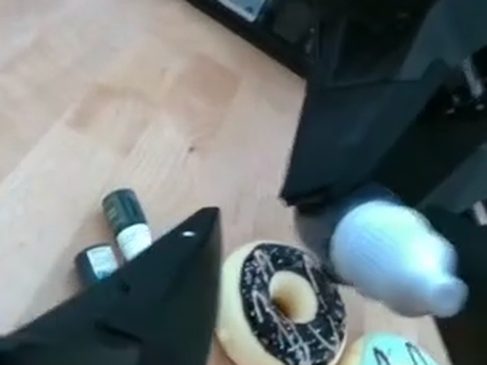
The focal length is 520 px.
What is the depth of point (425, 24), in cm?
12.6
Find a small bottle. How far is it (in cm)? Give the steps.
Pixel: (95, 259)
Endpoints: (77, 272), (114, 254)
Size in the image = √((114 − 77)² + (272 − 254)²) = 41 px
Real size ≈ 1.9 cm
Depth = focal length × real size / size in the image = 520 × 1.9 / 41 = 24.1 cm
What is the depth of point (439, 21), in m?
0.126
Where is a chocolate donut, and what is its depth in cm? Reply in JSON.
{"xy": [282, 328], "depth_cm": 26.8}
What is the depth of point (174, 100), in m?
0.393
